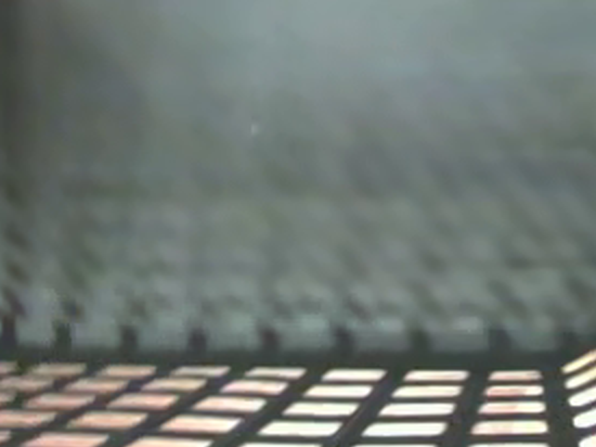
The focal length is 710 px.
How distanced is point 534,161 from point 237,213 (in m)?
0.146

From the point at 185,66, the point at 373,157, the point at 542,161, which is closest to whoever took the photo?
the point at 542,161

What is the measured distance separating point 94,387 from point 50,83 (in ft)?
0.508

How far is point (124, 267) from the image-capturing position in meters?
0.377

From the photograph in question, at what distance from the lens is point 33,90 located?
39.4cm

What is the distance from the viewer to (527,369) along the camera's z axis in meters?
0.305

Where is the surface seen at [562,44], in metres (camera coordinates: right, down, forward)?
(0.119, -0.082, 0.307)

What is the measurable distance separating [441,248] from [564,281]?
6.0 cm

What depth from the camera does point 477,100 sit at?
1.050 ft

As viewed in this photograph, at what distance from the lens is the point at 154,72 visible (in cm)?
37.5

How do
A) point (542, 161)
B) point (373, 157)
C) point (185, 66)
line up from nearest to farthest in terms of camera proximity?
point (542, 161), point (373, 157), point (185, 66)

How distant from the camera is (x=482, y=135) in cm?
31.9

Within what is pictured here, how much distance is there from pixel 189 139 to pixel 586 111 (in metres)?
0.192

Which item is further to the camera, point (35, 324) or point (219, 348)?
point (35, 324)

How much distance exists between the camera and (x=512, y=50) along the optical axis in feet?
1.033

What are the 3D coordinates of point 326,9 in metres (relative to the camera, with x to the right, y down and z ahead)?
(0.015, -0.102, 0.347)

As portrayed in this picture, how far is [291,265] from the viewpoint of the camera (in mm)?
349

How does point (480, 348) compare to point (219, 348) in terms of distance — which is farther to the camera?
point (219, 348)

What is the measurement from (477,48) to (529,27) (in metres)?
0.025

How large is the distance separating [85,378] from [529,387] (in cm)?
21.0

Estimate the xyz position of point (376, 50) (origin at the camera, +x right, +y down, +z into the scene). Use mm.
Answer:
(38, -81, 338)

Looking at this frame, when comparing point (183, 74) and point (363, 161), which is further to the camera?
point (183, 74)

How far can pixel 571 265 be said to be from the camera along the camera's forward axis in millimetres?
306
